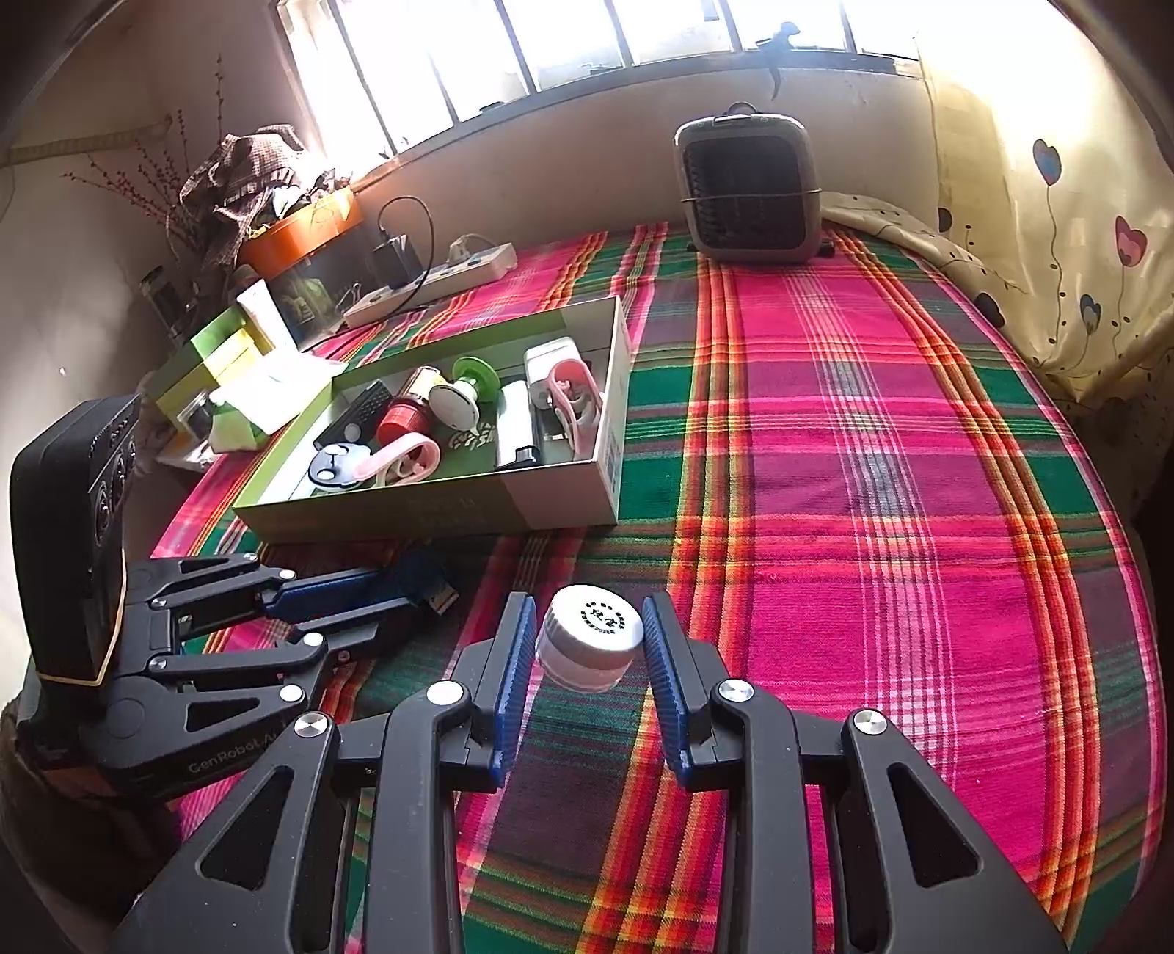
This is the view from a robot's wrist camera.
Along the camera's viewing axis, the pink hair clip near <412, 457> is 24 centimeters out.
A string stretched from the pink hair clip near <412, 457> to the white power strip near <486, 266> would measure 33 centimeters.
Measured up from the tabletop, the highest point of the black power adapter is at 9 centimeters.
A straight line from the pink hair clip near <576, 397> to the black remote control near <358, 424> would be 16 centimeters long.
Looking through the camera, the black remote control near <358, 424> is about 28 centimeters away.
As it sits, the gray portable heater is 12 centimeters tall.
